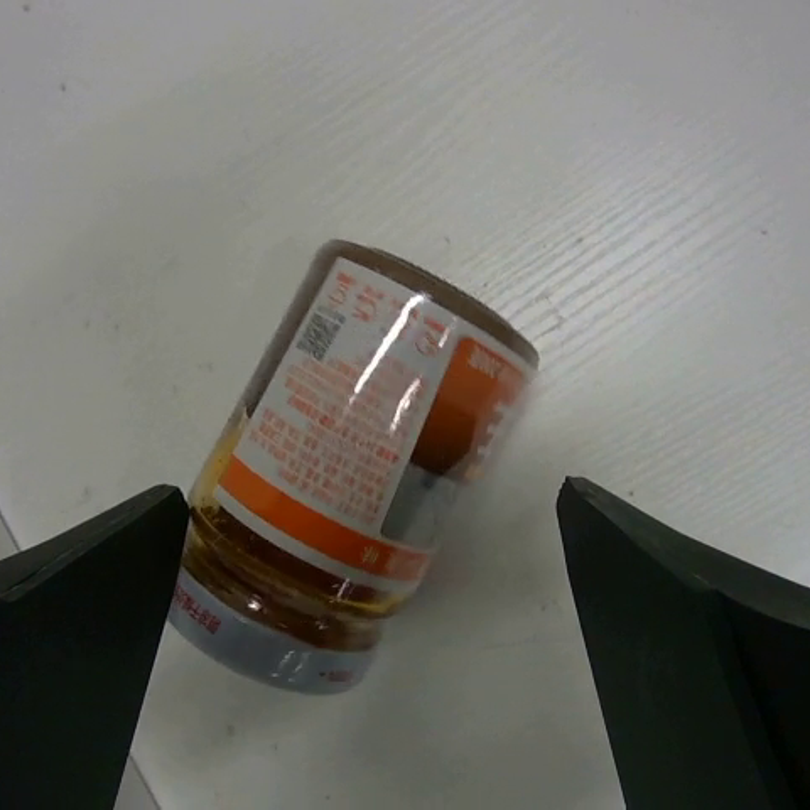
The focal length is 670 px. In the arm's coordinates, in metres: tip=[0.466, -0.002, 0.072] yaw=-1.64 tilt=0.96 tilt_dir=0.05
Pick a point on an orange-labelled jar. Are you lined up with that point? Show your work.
Orange-labelled jar: pixel (356, 422)
Going straight down, the gripper lands at: (370, 496)
Error right in the image ~ 0.000 m
Error up in the image ~ 0.016 m
Image right, in the arm's axes = (cos(yaw), sin(yaw)) = (cos(-1.64), sin(-1.64)) = (-0.069, -0.998)
Image up, in the arm's axes = (-sin(yaw), cos(yaw)) = (0.998, -0.069)
Move = error right * image right + error up * image up = 0.000 * (-0.069, -0.998) + 0.016 * (0.998, -0.069) = (0.016, -0.001) m
New position = tip + move = (0.466, -0.002) + (0.016, -0.001) = (0.482, -0.003) m
Distance to move = sqrt(0.016**2 + (-0.001)**2) = 0.016 m
Lined up (within 0.02 m)? 0.016 < 0.02, so yes
